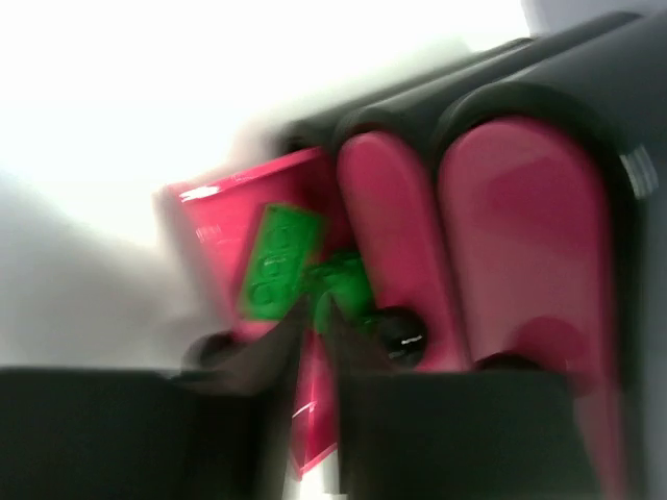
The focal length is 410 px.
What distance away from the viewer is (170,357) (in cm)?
22.4

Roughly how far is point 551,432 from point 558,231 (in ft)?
0.306

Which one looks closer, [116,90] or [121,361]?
[116,90]

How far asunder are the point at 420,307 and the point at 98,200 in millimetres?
158

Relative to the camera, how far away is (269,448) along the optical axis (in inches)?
2.50

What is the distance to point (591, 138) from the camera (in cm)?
9.5

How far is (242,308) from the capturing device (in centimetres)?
22.0

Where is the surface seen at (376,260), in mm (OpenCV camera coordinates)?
(20, 2, 193)

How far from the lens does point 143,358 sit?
21.6 cm

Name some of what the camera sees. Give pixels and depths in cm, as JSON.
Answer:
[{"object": "black knob", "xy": [401, 333], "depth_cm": 17.6}]

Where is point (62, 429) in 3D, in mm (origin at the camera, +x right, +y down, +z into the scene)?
(-21, 13, 31)

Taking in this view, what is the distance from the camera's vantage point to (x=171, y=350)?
0.734 feet

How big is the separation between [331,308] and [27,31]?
0.171 meters

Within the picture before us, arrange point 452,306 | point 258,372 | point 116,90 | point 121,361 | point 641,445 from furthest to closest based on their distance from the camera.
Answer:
point 121,361 > point 116,90 > point 452,306 > point 641,445 > point 258,372

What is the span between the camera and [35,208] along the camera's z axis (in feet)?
0.587

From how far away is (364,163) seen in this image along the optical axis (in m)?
0.168

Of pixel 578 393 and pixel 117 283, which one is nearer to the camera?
pixel 578 393

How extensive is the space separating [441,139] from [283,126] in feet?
0.413
